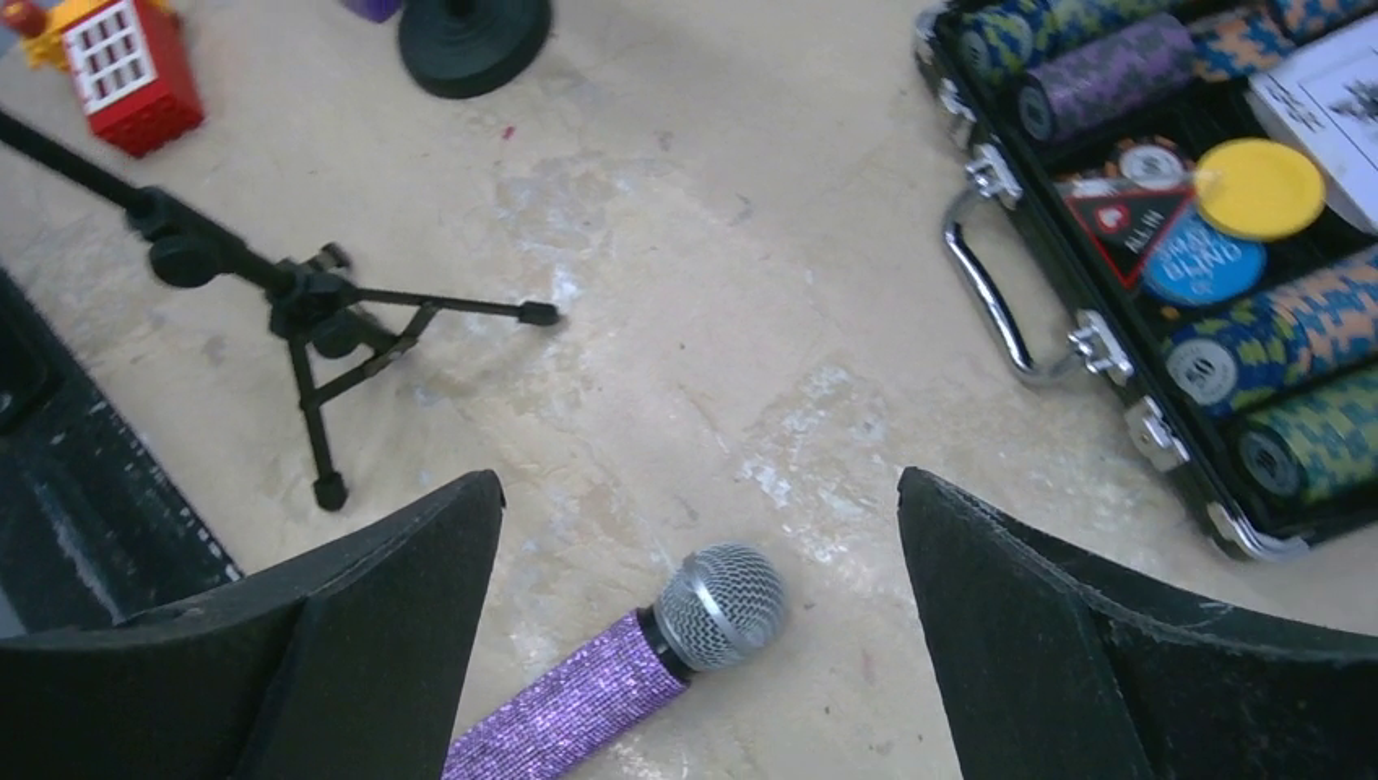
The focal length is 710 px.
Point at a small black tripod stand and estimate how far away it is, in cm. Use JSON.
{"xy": [199, 252], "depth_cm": 25.7}
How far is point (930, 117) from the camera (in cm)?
38.6
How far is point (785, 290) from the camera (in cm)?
37.5
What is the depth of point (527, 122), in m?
0.445
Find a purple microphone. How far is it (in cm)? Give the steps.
Location: (715, 618)
Endpoints: (589, 643), (639, 721)
Apparent size = sqrt((639 - 589)**2 + (721 - 643)**2) = 93 px
Actual size ~ 3.8 cm
Depth = focal length * actual size / apparent size = 710 * 3.8 / 93 = 29.0 cm
